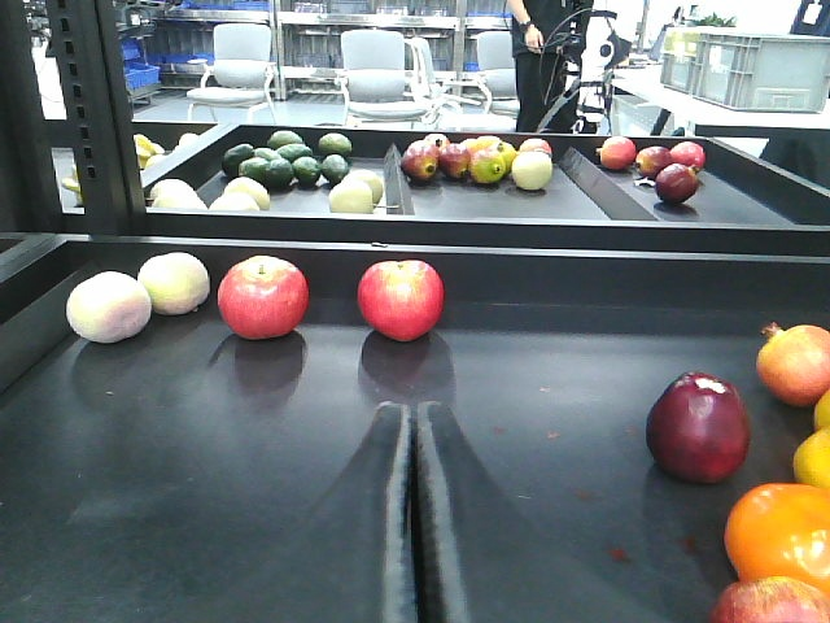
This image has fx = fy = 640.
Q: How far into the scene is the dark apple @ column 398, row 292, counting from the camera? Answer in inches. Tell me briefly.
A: The camera sees the dark apple @ column 398, row 292 at a depth of 27.7 inches.
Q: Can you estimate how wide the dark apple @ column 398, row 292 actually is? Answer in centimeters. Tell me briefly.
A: The width across the dark apple @ column 398, row 292 works out to 9.6 centimeters.
